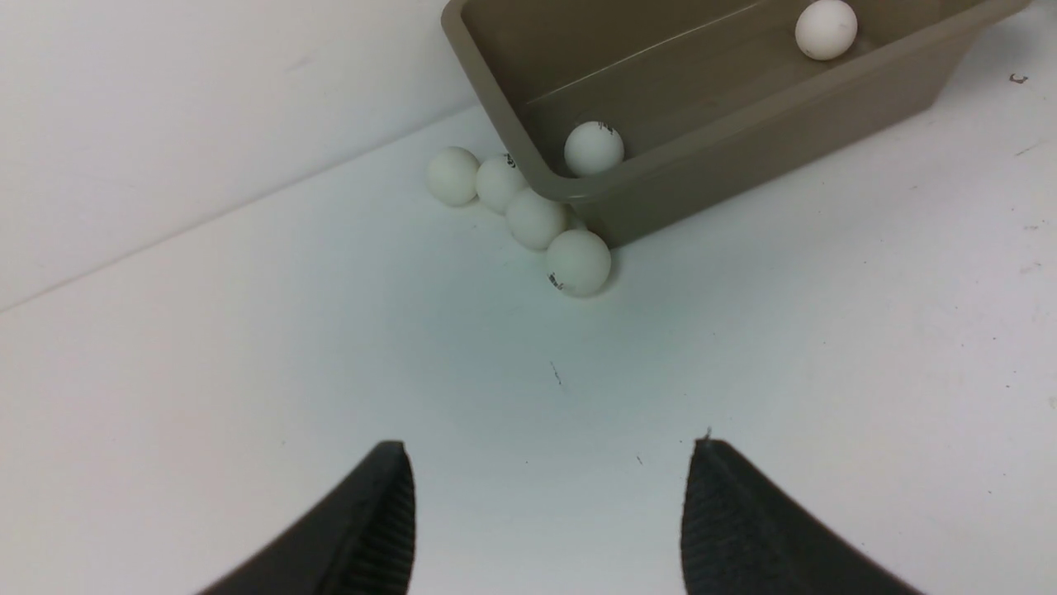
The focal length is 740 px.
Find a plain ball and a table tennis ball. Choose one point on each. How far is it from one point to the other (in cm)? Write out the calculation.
Plain ball: at (452, 166), depth ≈ 50.6 cm
Table tennis ball: at (592, 145), depth ≈ 46.2 cm
Offset in the image plane ≈ 9.1 cm
Depth offset = 50.6 − 46.2 = 4.4 cm
Distance = √(offset in the image plane² + depth offset²) = √(9.1² + 4.4²) = 10.1 cm
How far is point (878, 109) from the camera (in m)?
0.446
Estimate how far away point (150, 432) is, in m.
0.455
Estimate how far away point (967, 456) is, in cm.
35.4
